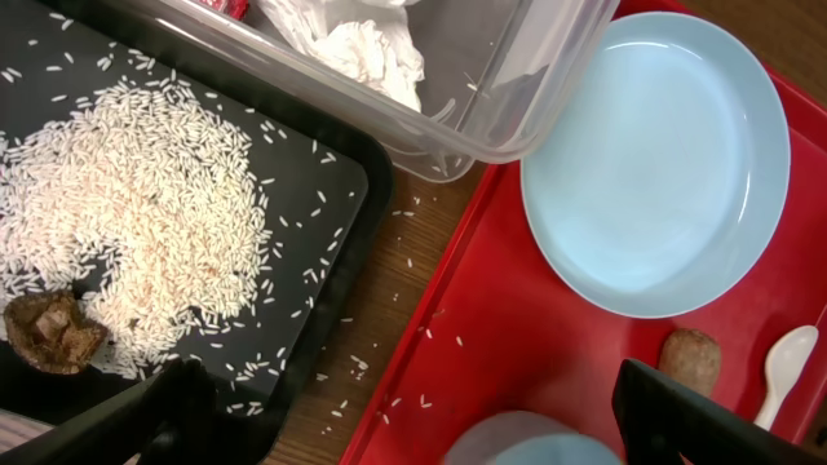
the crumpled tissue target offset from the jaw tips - Left 3 cm, up 6 cm, forward 17 cm
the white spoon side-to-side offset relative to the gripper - Right 27 cm
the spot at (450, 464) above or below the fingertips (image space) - Below
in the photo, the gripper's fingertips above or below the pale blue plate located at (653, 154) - Below
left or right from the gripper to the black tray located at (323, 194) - Left
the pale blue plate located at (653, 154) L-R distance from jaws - Right 16 cm
